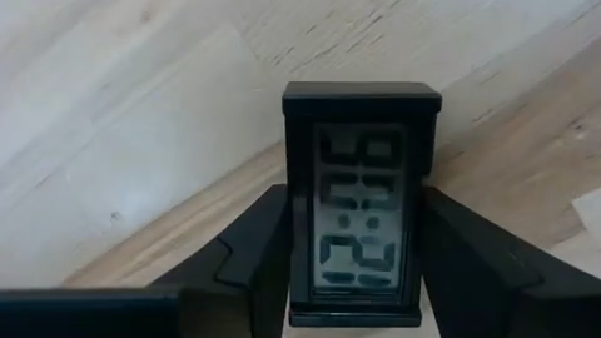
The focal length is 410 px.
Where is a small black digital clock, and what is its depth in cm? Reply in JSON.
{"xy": [358, 124], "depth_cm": 9.0}
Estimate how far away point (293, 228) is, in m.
0.096
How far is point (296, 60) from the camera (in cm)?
9.9
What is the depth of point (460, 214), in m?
0.085
